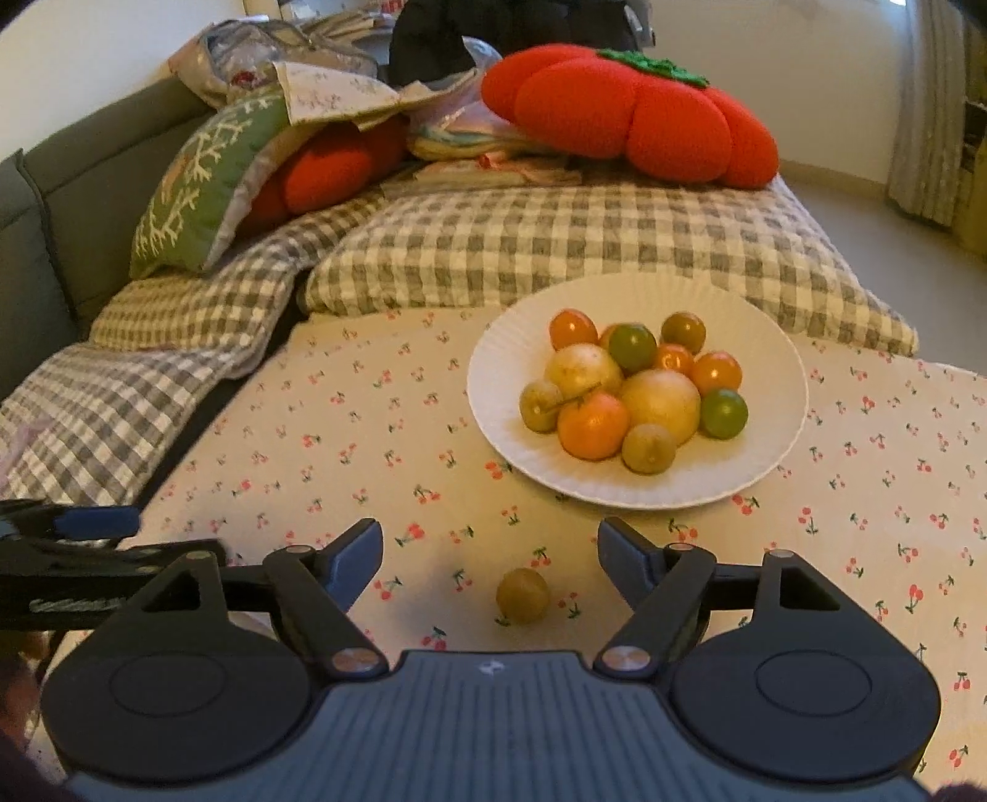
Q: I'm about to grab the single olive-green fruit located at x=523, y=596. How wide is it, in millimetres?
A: About 26 millimetres
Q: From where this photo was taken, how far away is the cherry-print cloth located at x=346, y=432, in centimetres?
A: About 33.0 centimetres
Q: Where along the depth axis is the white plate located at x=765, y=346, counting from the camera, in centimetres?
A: About 25.9 centimetres
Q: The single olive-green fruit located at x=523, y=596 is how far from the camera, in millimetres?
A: About 202 millimetres
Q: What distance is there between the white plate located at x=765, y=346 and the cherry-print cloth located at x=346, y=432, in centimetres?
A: About 30.1 centimetres
